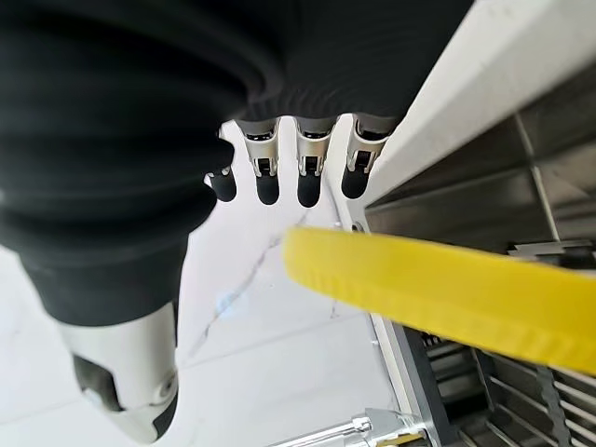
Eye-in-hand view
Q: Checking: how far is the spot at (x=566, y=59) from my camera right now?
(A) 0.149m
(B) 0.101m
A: (B)
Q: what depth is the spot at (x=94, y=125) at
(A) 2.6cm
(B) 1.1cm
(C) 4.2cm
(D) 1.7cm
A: (C)
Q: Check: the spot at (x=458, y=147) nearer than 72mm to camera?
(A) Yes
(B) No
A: (B)
